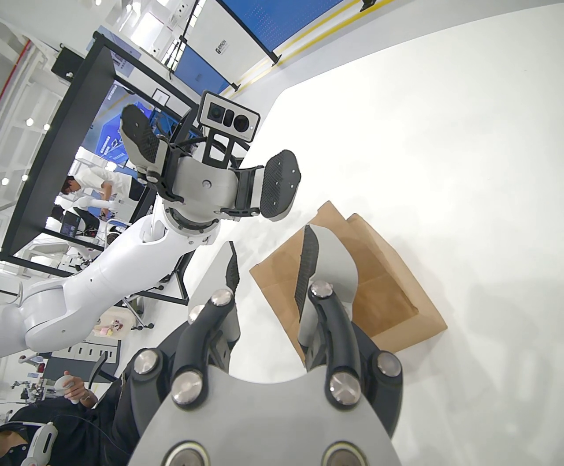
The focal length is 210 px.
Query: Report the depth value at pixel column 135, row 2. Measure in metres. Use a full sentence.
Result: The depth of pixel column 135, row 2 is 3.641 metres.
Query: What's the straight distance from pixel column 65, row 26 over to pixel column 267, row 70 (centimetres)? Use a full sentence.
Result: The distance separating pixel column 65, row 26 and pixel column 267, row 70 is roughly 248.3 centimetres.
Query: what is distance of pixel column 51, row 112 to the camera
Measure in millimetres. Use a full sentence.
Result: Measured from the camera, pixel column 51, row 112 is 3341 millimetres away.
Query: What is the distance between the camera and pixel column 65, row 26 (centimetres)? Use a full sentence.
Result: The range from the camera to pixel column 65, row 26 is 209.1 centimetres.
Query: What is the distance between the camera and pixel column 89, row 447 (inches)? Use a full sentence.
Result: The estimated depth of pixel column 89, row 447 from the camera is 27.4 inches.
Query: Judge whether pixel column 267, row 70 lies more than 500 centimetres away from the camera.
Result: nope
